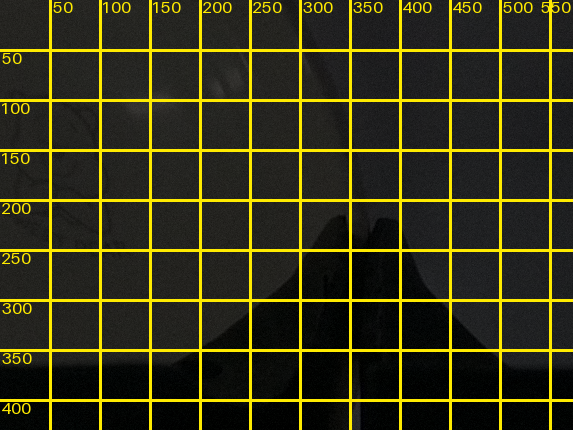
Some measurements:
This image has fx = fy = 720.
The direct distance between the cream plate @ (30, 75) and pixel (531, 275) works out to 31.4 cm.
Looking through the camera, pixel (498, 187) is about 42.7 cm away.
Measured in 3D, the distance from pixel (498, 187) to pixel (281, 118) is 29.4 cm.
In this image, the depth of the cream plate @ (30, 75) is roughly 18.8 cm.
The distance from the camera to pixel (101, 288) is 20.2 cm.
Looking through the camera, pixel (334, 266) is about 11.4 cm away.
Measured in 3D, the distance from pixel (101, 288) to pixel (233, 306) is 3.9 cm.
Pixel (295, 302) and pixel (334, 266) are 1.6 cm apart.
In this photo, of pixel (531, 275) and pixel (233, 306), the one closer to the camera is pixel (233, 306).
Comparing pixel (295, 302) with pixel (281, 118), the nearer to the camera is pixel (295, 302).
